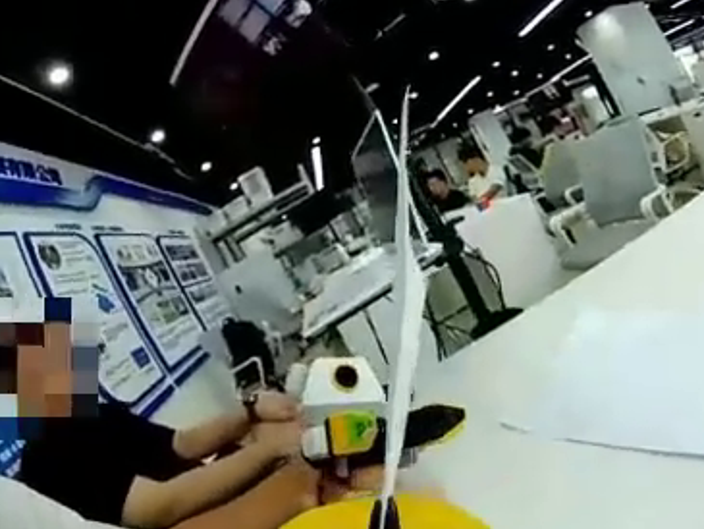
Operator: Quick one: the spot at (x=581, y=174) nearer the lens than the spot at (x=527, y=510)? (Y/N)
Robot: N
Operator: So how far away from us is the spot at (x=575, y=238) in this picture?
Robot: Around 1.93 m
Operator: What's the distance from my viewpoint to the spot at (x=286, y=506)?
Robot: Around 0.36 m
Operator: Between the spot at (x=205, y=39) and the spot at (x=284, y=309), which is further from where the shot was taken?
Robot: The spot at (x=284, y=309)
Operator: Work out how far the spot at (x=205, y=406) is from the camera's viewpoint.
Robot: Around 2.65 m
